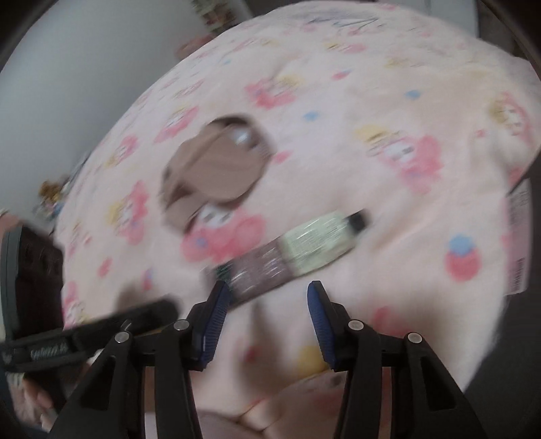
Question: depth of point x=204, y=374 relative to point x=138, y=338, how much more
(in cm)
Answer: roughly 7.0 cm

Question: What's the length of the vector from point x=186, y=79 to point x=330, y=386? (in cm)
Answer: roughly 63.6 cm

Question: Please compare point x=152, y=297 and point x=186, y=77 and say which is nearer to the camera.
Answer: point x=152, y=297

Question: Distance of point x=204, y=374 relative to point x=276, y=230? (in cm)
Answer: roughly 13.9 cm

